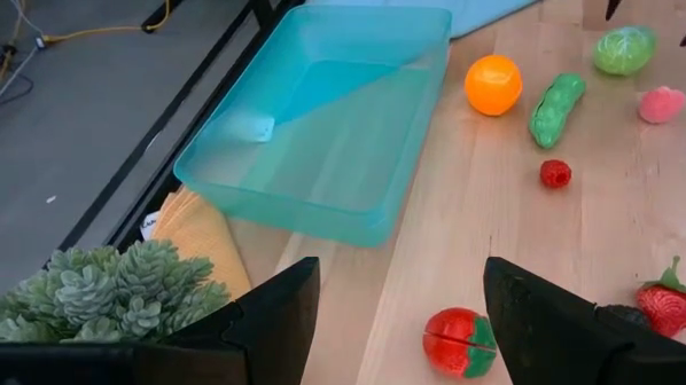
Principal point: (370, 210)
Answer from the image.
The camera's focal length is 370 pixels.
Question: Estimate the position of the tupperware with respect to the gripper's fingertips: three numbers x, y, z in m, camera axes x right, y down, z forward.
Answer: (-0.083, -0.074, 0.274)

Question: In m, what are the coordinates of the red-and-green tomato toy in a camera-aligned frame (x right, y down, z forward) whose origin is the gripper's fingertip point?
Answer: (0.045, 0.063, 0.115)

